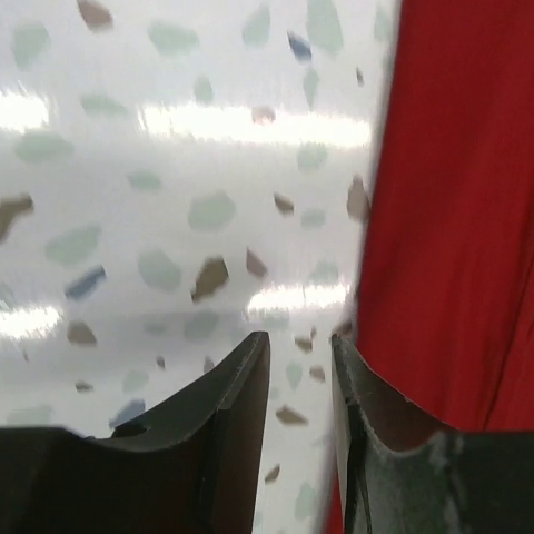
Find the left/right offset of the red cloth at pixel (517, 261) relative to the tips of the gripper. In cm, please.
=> Right 11.4 cm.
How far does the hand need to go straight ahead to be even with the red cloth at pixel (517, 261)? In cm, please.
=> About 7.8 cm.
